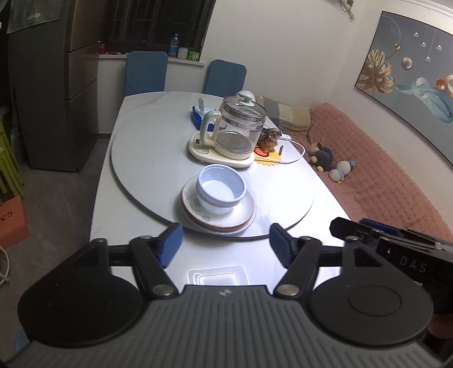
For a two-finger grasp, how wide is the white bowl at x=220, y=187? -> 0.127 m
How far is the white bowl at x=220, y=187 from where the picture was taken? -> 0.565 m
